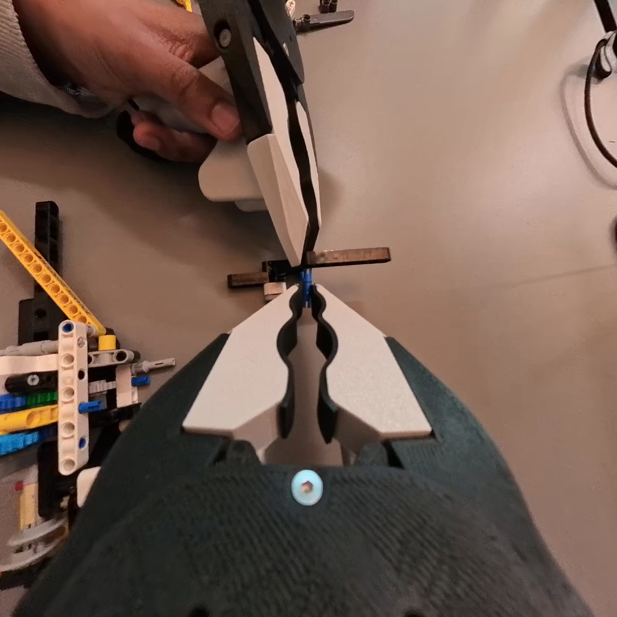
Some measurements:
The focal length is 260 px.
How much farther off is the spot at (579, 8) than the spot at (459, 276)?
=> ~0.075 m.
Tell me which of the spot at (550, 28) and the spot at (532, 437) sits nearer to the lens.
=> The spot at (532, 437).
At what distance from the camera does the spot at (72, 304) appear?
=> ~0.146 m.
Depth order question: does the spot at (294, 587) come after the spot at (148, 391) going away from the camera? Reply YES or NO.
=> NO.
Determine the distance from the spot at (294, 587) to the spot at (550, 28).
=> ~0.473 m.
Based on this photo, what's the distance between the spot at (532, 437) and the spot at (148, 391)?
=> ~0.262 m.
